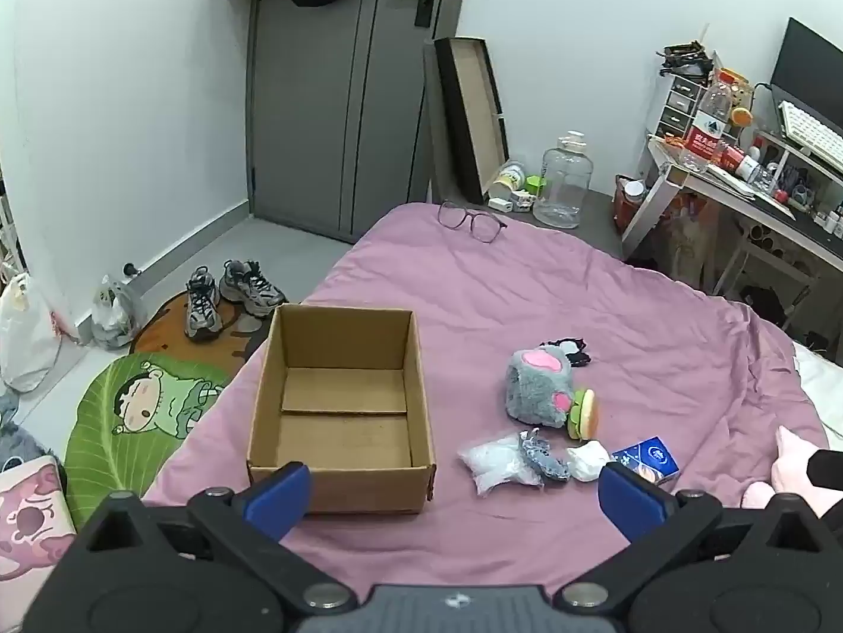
The grey scrunchie at (541, 460) and the green mat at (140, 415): distance?
A. 74.5 in
B. 38.7 in
C. 143.2 in
D. 275.4 in
B.
Report the depth value at the white wad.
A. 17.3 in
B. 61.0 in
C. 32.5 in
A.
How wide is the white wad where the fingers would close on it?
A. 1.2 in
B. 4.2 in
C. 1.8 in
D. 2.8 in
C.
